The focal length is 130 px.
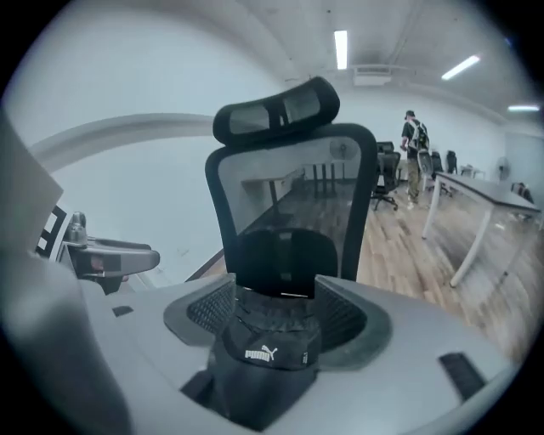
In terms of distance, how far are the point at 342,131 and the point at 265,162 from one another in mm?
221

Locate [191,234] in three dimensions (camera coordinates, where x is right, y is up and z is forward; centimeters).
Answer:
(-75.3, -17.6, 105.8)

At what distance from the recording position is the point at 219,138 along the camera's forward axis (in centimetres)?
34.0

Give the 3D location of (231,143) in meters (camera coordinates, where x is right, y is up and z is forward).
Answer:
(-0.127, 0.222, 0.350)

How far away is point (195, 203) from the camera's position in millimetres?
1083

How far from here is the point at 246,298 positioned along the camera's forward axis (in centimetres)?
41.7

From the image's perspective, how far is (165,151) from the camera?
79.1cm

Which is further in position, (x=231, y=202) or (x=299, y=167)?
(x=231, y=202)

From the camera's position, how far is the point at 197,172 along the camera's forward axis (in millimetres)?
1083

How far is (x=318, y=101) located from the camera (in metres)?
0.24

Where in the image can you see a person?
[414,137]

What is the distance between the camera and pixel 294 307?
38.1 cm

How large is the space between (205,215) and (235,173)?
3.240 feet

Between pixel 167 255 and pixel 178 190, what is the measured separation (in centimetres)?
54.8

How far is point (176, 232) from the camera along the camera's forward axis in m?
0.93

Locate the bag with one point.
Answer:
(268,344)

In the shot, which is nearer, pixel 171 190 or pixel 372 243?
pixel 171 190

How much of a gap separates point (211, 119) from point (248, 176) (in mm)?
1230

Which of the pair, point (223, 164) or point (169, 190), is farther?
point (169, 190)
